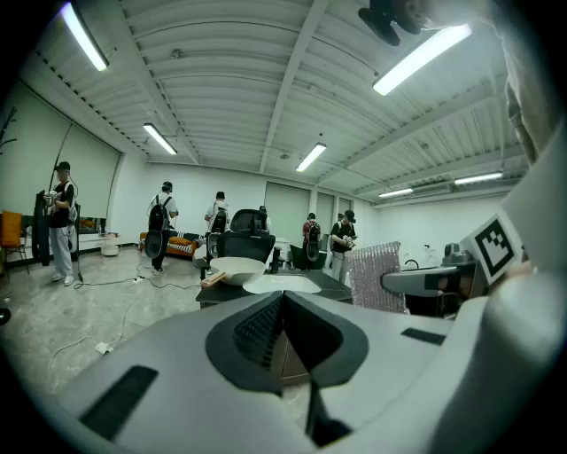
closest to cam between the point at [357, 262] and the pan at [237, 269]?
point at [357, 262]
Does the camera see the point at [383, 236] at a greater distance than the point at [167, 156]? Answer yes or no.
Yes.
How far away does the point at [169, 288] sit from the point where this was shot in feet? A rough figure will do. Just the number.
5
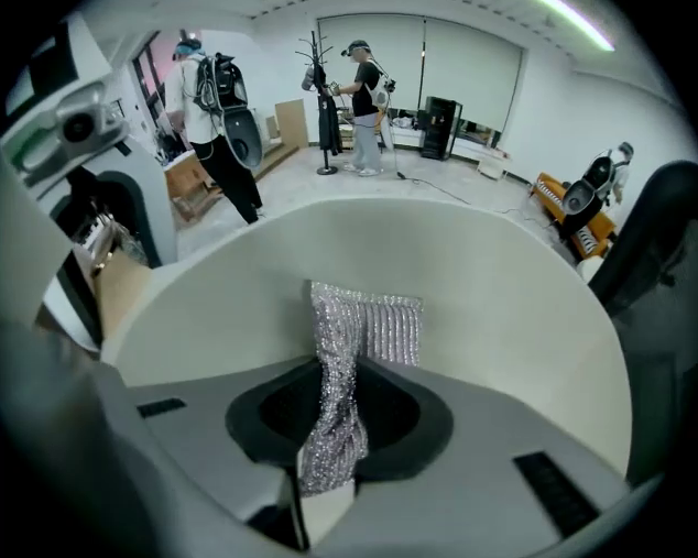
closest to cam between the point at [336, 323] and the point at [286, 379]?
point at [286, 379]
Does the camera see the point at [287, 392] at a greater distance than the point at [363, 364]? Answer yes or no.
No.
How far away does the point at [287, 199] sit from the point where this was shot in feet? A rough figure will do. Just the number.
6
